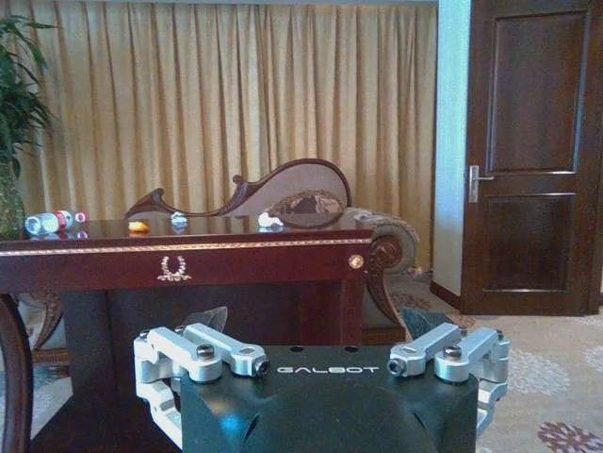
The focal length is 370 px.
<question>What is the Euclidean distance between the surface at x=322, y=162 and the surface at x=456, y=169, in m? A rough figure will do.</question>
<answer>Roughly 0.93 m in a straight line.</answer>
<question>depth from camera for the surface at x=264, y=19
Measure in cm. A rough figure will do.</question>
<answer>The camera is 301 cm from the surface at x=264, y=19.</answer>
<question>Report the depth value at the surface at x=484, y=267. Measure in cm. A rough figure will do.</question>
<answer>Roughly 244 cm from the viewpoint.</answer>
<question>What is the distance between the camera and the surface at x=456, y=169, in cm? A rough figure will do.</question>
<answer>About 253 cm.</answer>
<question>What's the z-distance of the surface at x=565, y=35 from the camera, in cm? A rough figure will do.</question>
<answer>I'd say 218 cm.</answer>
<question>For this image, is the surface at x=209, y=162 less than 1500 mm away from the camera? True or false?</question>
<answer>false</answer>
